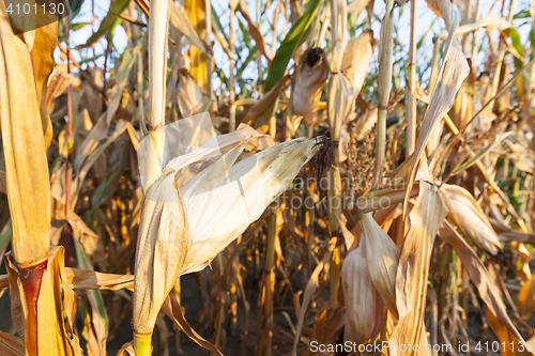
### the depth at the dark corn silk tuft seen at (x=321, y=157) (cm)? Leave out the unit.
48.7

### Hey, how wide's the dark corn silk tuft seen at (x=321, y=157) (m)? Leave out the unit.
0.024

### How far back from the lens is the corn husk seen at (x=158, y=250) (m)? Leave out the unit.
0.359

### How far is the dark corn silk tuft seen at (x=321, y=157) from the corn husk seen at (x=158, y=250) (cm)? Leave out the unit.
23.6

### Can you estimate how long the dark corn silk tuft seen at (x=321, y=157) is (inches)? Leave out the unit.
2.2

